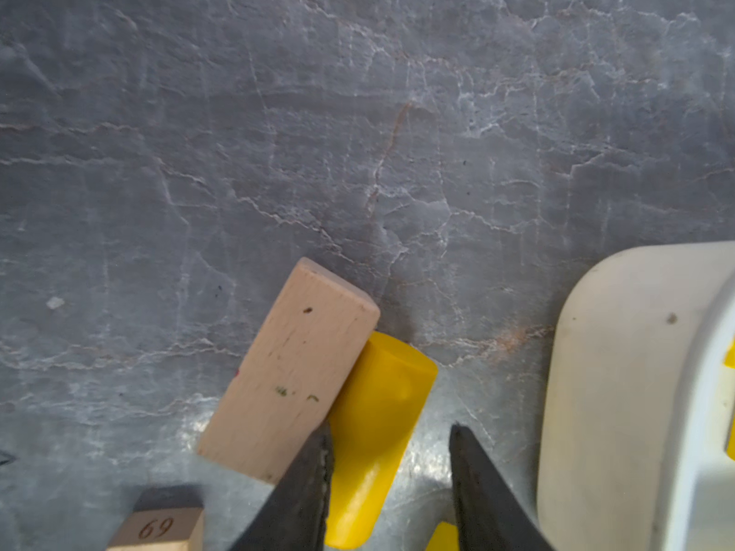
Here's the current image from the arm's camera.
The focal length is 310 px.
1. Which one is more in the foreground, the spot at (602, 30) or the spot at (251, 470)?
The spot at (251, 470)
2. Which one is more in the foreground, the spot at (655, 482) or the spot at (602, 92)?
The spot at (655, 482)
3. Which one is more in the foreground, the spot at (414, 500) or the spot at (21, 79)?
The spot at (21, 79)
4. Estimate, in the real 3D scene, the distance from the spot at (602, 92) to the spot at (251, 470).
0.192 metres
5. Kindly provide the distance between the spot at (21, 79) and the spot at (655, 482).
0.212 metres
